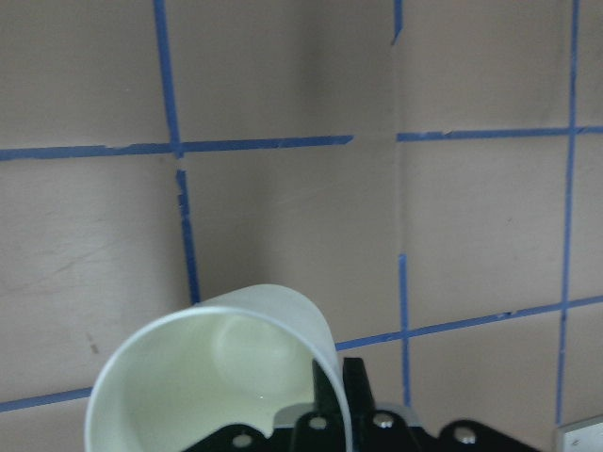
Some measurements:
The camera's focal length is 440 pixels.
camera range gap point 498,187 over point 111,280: 10.8 centimetres
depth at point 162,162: 41.9 centimetres
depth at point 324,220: 47.6 centimetres
